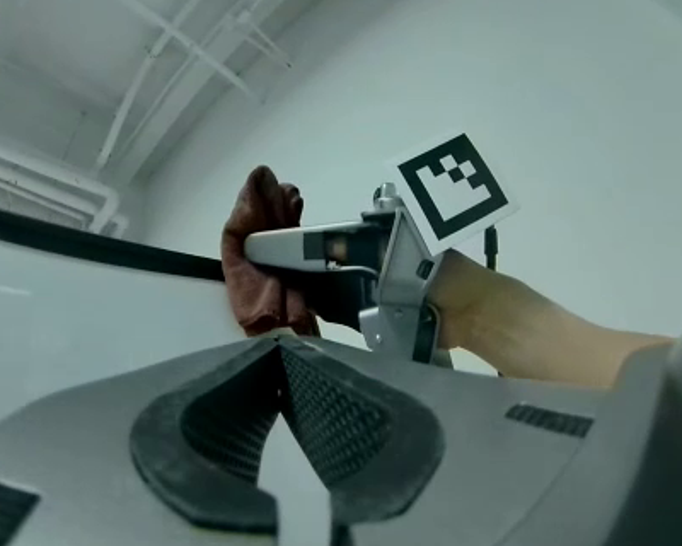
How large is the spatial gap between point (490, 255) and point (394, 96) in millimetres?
942

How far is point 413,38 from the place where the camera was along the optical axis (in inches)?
33.44

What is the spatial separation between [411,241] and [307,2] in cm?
209.4

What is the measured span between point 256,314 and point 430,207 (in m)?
0.14

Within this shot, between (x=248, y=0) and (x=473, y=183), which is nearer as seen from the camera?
(x=473, y=183)

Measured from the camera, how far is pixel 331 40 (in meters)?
1.07

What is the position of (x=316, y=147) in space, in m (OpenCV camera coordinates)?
(-0.089, -0.529, 1.012)

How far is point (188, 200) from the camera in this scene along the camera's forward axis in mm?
1449

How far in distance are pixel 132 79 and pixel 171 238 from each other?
1.31 meters

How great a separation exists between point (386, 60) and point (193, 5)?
118.4 centimetres

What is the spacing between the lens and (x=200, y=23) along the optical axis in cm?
103.0

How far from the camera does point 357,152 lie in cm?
91.9

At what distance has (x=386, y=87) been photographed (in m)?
0.89

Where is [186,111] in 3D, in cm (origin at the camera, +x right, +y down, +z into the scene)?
(-121.3, -128.8, 155.9)

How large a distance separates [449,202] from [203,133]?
199.2cm

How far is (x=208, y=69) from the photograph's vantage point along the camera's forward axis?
3.838ft

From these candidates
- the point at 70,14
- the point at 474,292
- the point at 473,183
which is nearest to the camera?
the point at 473,183

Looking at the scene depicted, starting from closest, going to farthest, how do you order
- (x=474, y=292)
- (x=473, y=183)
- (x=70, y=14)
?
(x=473, y=183) → (x=474, y=292) → (x=70, y=14)

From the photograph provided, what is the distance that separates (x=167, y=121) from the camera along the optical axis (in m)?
1.37

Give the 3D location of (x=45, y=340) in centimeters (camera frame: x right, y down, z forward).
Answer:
(-14.1, 4.5, 7.8)

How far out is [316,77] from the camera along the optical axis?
42.31 inches

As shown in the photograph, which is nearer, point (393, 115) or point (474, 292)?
point (474, 292)
